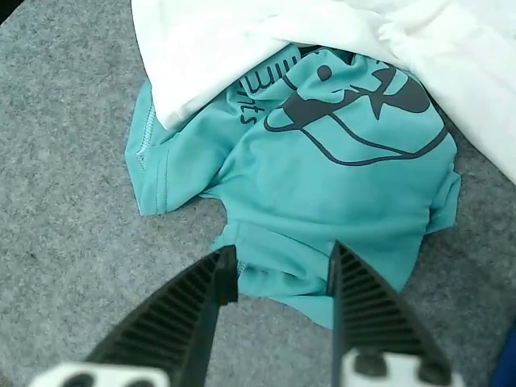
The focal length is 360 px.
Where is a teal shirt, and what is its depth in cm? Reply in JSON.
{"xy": [326, 147], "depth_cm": 23.2}
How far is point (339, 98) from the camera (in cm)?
21.8
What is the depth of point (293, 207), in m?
0.242
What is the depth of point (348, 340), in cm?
8.7
